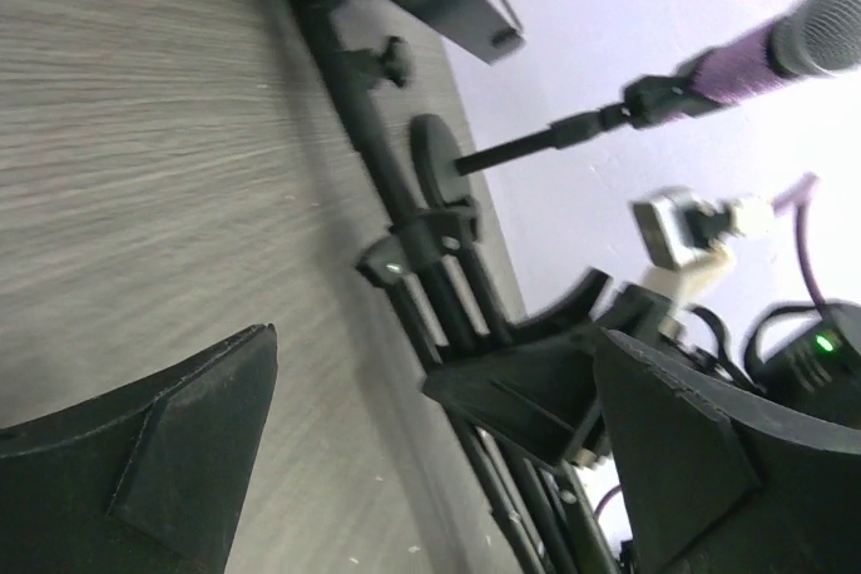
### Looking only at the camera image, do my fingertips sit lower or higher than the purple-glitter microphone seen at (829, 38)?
In the camera image, the fingertips appear lower than the purple-glitter microphone seen at (829, 38).

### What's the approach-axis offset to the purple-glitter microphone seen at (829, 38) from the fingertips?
Around 8 inches forward.

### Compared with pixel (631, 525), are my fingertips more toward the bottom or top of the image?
The fingertips are nearer the top of the image than pixel (631, 525).

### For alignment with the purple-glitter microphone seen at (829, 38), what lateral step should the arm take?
About 8 inches to the right, I think.

